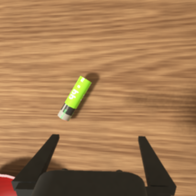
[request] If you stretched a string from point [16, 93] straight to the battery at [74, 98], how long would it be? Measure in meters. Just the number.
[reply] 0.100
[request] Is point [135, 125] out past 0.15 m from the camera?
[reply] yes
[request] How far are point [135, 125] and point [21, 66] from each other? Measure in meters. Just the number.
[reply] 0.195
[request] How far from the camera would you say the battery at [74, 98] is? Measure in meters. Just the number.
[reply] 0.245
